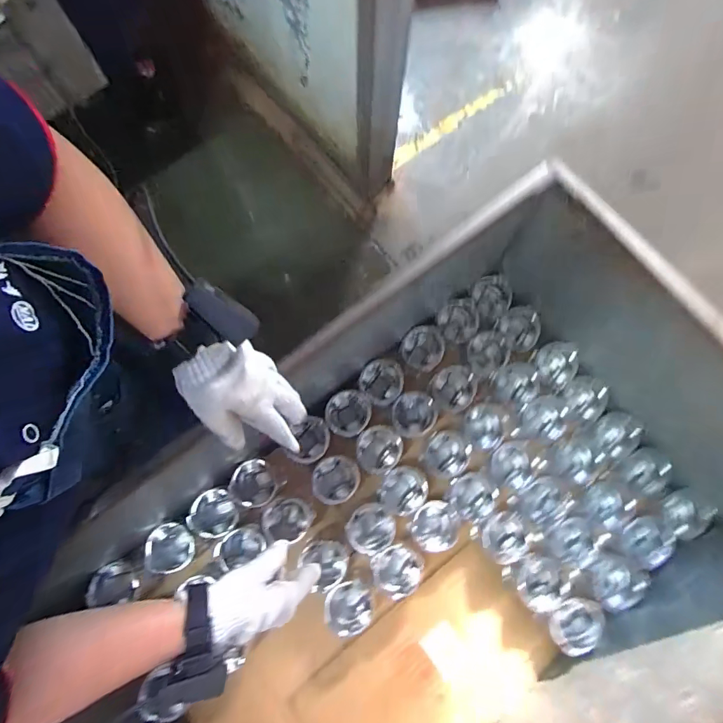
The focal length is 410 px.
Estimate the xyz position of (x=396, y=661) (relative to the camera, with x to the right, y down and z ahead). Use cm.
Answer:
(7.1, 61.3, 84.6)

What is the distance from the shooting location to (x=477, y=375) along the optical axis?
889 millimetres

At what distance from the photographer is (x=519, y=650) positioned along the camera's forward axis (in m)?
0.822

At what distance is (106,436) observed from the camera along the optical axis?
1.723 ft

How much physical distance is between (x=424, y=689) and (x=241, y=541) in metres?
0.463

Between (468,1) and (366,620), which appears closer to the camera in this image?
(366,620)

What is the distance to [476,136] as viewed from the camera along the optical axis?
1.467 meters

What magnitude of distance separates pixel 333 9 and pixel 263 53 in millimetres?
333

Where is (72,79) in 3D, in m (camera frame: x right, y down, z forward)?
(-0.611, -0.596, 0.875)

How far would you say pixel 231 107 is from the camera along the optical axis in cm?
144.5

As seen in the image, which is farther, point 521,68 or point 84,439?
point 521,68

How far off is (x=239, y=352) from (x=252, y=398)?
1.92 inches

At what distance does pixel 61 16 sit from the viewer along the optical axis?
0.786 meters

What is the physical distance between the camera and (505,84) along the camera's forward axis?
1493 millimetres

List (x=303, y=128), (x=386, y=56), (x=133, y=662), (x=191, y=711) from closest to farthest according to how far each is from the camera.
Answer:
(x=133, y=662)
(x=191, y=711)
(x=386, y=56)
(x=303, y=128)

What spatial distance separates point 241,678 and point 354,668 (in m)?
0.237

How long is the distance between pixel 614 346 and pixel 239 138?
1366mm

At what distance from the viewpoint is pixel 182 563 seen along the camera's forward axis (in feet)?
2.567

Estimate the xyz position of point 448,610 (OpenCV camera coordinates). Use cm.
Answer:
(18.2, 52.4, 86.9)

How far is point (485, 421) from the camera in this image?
894 millimetres

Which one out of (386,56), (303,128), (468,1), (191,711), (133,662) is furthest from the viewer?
(468,1)

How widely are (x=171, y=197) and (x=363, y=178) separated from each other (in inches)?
27.21

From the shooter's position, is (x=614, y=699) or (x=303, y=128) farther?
(x=303, y=128)
